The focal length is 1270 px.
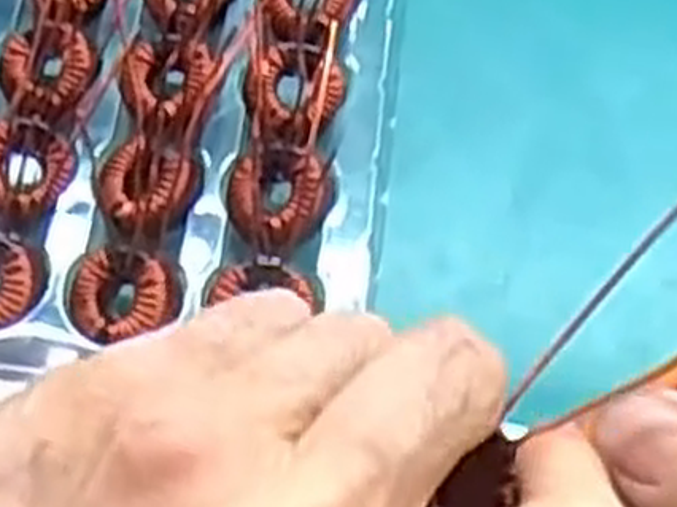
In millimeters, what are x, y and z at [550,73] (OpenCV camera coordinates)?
(62, -53, 375)

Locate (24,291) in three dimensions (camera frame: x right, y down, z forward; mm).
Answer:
(-76, 9, 307)

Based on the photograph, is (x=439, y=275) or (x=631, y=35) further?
(x=631, y=35)

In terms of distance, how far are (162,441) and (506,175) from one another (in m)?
0.201

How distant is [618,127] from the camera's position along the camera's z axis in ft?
1.205

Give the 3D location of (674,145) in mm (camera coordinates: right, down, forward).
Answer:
(95, -31, 365)

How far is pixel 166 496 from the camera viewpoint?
17.0 cm

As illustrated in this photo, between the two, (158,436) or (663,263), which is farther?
(663,263)

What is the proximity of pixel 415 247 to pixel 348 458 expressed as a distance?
0.544 ft

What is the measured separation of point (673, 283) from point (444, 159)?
6.9 centimetres

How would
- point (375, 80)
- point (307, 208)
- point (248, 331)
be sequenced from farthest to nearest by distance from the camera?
point (375, 80) → point (307, 208) → point (248, 331)

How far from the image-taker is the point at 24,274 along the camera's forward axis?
12.13 inches

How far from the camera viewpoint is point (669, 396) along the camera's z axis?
0.715 ft

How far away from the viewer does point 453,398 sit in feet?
0.622

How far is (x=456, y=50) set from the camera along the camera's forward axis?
375mm

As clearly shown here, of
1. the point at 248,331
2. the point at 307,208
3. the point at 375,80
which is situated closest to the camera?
the point at 248,331

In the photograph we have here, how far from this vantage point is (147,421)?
0.176m

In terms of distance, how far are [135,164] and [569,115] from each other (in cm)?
12.7

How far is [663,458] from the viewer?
211mm

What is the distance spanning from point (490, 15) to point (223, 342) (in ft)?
0.696

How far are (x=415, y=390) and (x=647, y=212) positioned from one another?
183mm

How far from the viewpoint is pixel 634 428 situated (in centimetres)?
21.5

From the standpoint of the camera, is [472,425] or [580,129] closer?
[472,425]
